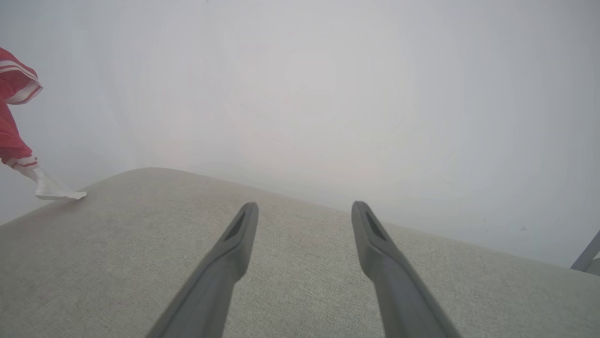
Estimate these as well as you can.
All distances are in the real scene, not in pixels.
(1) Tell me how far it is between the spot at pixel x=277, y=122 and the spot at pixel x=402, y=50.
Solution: 28.0 centimeters.
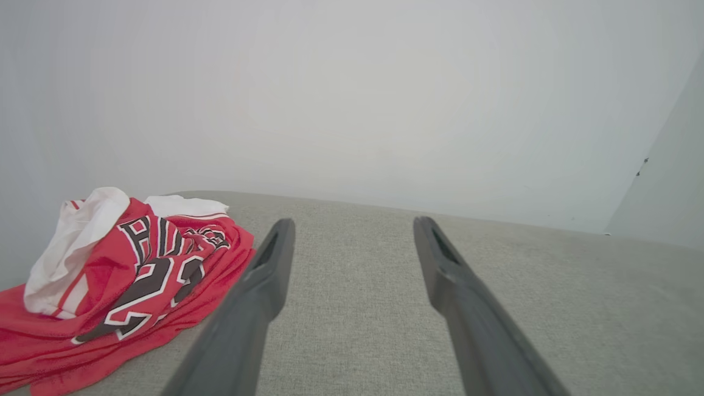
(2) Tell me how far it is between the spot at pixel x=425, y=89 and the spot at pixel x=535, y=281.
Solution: 39.0 centimeters.
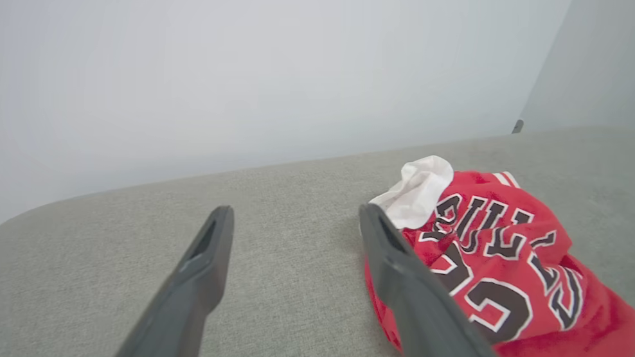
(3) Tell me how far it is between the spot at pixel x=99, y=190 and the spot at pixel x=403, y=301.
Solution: 59.6 centimeters.
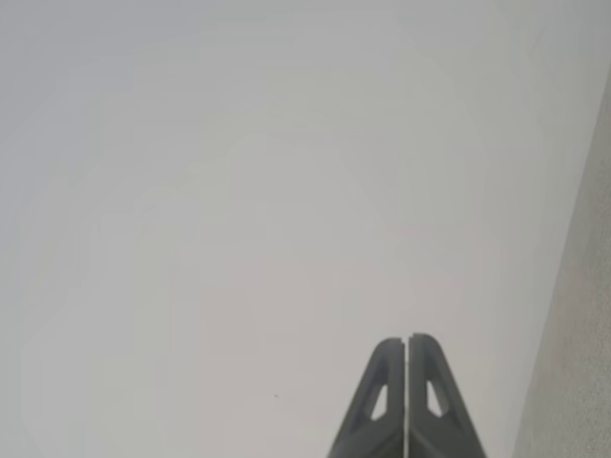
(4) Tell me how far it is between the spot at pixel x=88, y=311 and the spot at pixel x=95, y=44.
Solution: 31.6 centimeters.
